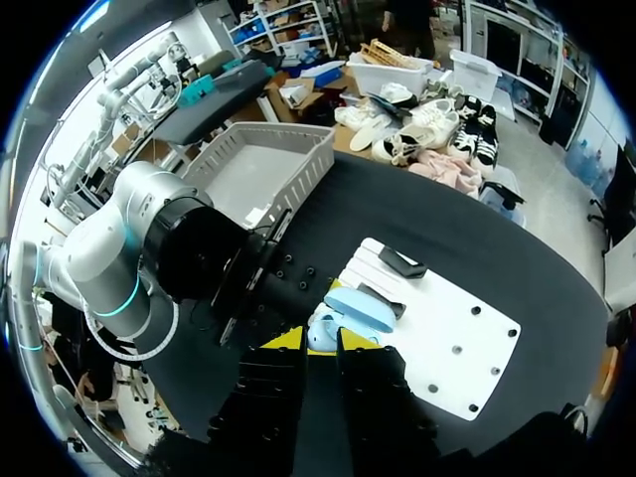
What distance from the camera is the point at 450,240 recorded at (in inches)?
11.28

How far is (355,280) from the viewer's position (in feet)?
0.964

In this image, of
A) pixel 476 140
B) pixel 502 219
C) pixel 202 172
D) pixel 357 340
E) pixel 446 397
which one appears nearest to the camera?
pixel 357 340

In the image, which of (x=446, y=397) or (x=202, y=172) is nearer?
(x=446, y=397)

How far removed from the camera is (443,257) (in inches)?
11.00

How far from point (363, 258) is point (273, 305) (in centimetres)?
18.1

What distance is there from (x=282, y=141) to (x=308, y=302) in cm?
43.0

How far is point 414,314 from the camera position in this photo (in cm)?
25.2

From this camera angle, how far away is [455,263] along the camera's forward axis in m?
0.270

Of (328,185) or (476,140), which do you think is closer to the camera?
(328,185)

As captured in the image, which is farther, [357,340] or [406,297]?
[406,297]

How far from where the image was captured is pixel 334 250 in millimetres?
329

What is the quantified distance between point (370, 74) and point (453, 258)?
1.009 meters

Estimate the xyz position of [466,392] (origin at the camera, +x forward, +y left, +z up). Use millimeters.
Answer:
(184, -196, -194)

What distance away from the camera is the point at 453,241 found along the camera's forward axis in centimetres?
28.4

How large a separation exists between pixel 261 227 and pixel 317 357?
205 mm

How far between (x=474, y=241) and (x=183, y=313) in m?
0.557

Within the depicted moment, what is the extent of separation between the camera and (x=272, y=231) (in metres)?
0.169

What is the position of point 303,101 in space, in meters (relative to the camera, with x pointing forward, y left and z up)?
(1.375, 0.152, 1.186)

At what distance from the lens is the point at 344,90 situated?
1462mm

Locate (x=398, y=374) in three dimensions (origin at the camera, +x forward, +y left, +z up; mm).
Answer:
(70, -31, -51)

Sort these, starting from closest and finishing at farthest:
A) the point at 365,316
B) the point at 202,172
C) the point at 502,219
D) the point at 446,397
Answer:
the point at 365,316
the point at 446,397
the point at 502,219
the point at 202,172

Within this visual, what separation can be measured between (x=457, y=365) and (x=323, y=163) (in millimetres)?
406
